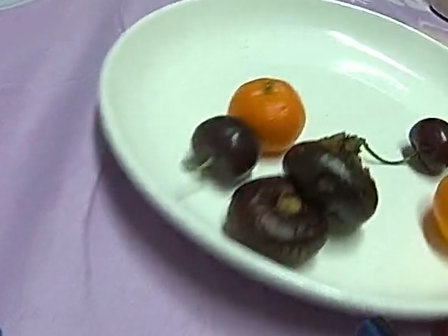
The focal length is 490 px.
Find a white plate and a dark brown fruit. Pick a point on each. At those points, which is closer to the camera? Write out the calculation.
White plate: at (367, 76), depth: about 30.3 cm
Dark brown fruit: at (270, 218), depth: about 17.7 cm
Comparison: 17.7 < 30.3
Closer: dark brown fruit
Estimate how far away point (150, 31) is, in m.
0.27
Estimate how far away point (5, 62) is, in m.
0.30
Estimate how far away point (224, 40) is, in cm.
30.3
